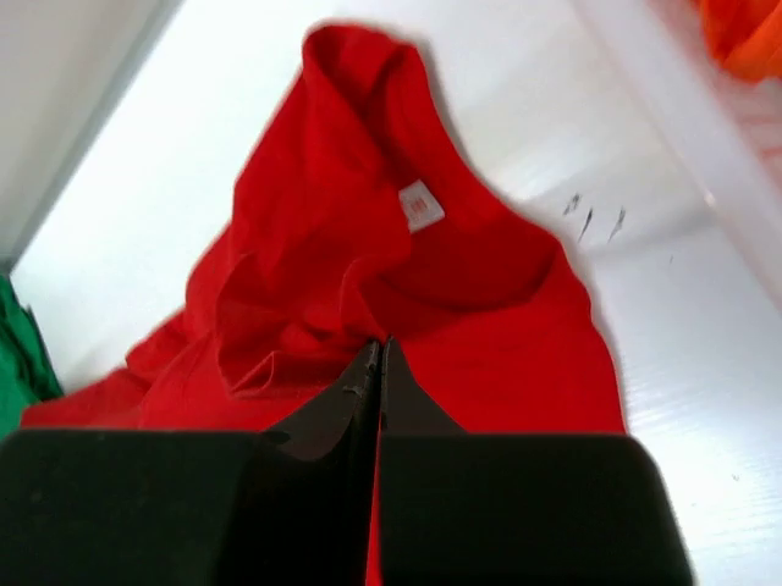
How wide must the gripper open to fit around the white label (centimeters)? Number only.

1.8

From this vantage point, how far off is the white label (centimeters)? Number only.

26.3

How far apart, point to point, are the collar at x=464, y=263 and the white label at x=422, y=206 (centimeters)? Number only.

4.0

